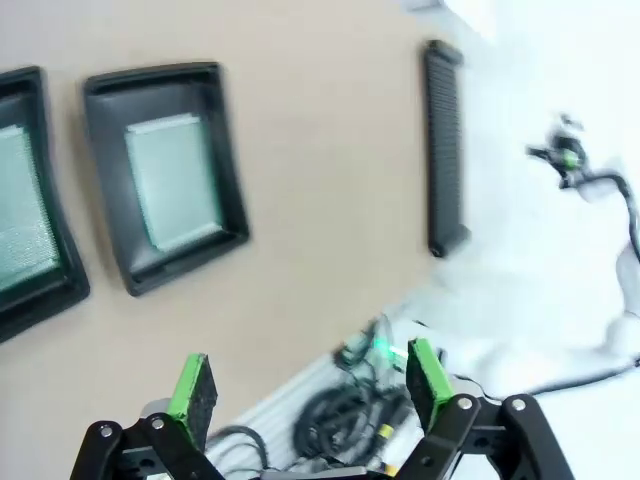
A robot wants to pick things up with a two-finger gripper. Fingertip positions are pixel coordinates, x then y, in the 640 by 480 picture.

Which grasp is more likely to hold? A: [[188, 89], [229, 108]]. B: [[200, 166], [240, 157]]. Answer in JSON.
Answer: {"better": "B", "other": "off_balance"}

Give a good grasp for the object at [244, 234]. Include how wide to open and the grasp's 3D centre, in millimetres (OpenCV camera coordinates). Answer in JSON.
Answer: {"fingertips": [[202, 160], [236, 151]], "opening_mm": 43, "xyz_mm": [-100, -90, 350]}

